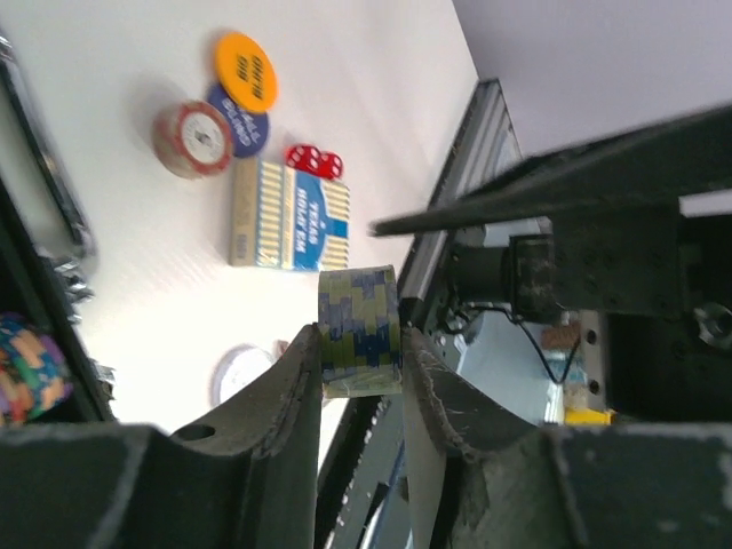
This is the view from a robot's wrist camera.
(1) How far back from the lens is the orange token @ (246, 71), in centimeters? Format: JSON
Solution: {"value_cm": 29.9}
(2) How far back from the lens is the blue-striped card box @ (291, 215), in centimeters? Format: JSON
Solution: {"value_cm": 31.1}
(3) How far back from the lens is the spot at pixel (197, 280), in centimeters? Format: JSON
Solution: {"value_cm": 27.8}
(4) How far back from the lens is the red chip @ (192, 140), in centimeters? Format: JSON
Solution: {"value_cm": 25.7}
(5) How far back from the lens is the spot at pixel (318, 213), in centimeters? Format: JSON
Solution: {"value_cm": 33.3}
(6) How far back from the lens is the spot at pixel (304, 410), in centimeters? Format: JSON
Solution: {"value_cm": 9.3}
